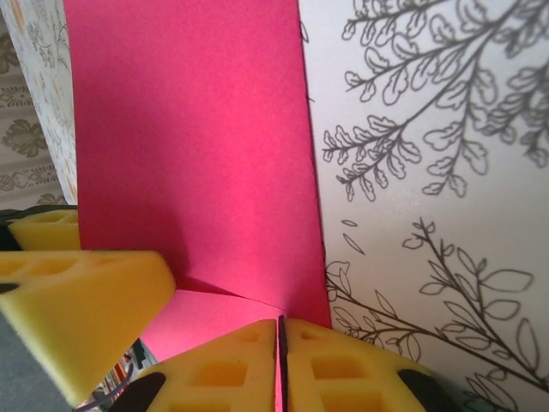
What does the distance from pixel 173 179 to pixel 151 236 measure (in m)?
0.026

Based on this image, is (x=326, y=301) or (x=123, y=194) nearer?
(x=326, y=301)

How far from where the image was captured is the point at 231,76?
0.076m

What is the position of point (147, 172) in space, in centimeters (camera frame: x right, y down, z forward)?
(-4.3, -1.1, 11.0)

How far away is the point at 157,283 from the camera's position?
0.102 meters

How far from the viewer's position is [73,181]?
41.0cm

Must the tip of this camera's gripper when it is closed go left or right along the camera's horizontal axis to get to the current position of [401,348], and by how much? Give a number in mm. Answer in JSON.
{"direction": "right", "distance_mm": 24}

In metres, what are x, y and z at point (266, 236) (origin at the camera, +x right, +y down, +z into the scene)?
(-0.003, 0.008, 0.085)

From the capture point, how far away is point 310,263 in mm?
79

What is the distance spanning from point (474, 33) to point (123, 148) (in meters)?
0.104

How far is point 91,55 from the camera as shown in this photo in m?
0.108

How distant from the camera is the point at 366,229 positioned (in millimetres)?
64

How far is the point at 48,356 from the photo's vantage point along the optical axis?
0.256 feet

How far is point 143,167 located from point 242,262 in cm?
4.7

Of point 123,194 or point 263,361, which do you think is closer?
point 263,361

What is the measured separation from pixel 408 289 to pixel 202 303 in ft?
0.249

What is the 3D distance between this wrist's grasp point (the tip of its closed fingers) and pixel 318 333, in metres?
0.017

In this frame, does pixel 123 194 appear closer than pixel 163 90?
No

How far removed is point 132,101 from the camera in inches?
4.11

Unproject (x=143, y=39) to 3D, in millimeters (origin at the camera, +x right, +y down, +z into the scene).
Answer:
(-38, -47, 94)

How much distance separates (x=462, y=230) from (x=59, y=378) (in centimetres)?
9.4

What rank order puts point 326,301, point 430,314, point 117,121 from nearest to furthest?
1. point 430,314
2. point 326,301
3. point 117,121

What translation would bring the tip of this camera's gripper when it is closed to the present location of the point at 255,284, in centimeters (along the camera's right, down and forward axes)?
(-0.7, -1.3, 0.1)

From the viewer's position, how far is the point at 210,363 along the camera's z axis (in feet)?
0.225

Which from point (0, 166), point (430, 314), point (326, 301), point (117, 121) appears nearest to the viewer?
point (430, 314)

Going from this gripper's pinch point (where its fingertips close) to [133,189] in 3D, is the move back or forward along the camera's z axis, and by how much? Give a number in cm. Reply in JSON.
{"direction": "forward", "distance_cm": 2.2}

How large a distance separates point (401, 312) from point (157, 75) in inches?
3.42
